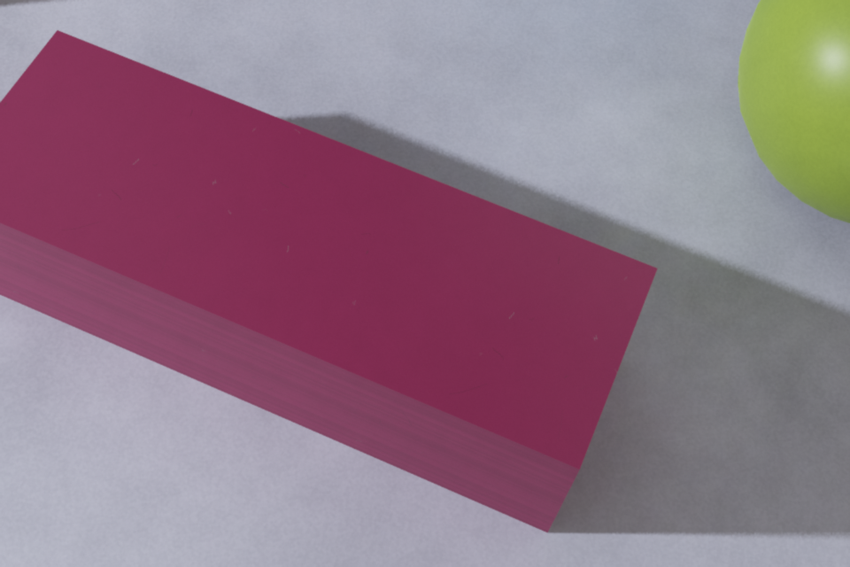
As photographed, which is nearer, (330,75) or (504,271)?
(504,271)

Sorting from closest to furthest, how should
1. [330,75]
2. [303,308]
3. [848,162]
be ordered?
[303,308] → [848,162] → [330,75]

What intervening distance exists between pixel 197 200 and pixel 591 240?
97mm

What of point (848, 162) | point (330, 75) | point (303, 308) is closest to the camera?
point (303, 308)

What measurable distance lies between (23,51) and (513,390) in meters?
0.16

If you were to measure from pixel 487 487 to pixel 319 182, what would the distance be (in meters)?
0.07

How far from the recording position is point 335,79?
306 millimetres

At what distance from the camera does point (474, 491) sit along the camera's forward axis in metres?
0.25

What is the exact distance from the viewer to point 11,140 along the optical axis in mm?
246

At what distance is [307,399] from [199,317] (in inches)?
1.11

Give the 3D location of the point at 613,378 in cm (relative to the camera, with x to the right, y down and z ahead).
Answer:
(3.6, 1.8, 22.9)

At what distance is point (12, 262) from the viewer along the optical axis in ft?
0.82

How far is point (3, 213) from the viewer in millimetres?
237

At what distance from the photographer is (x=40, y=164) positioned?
0.798ft

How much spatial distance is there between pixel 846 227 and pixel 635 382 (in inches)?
2.79

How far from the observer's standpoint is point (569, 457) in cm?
22.0

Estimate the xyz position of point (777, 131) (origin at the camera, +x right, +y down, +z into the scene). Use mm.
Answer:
(78, -33, 266)

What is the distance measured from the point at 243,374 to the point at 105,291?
32 mm

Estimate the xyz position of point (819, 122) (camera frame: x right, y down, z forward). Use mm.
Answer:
(83, -34, 256)

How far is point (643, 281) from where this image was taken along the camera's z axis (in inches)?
9.45

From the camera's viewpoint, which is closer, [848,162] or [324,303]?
[324,303]

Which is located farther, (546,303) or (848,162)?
(848,162)

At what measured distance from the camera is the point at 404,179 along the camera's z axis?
24.8 cm
